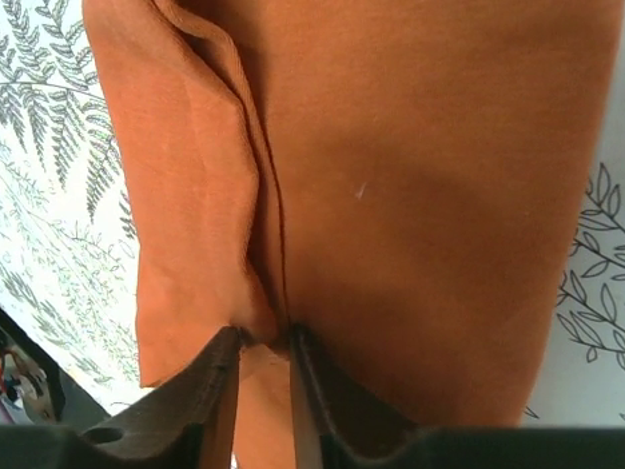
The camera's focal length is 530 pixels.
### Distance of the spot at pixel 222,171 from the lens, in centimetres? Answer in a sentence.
The distance from the camera to the spot at pixel 222,171 is 12.7 cm.

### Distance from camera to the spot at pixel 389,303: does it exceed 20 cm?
no

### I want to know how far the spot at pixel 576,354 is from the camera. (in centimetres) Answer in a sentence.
The estimated depth of the spot at pixel 576,354 from the camera is 10.5 cm.

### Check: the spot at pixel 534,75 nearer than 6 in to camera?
yes

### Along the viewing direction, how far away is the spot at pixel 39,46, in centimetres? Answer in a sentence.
Measured from the camera, the spot at pixel 39,46 is 16.9 cm away.

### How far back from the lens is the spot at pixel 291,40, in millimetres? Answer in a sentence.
The distance between the lens and the spot at pixel 291,40 is 108 mm.

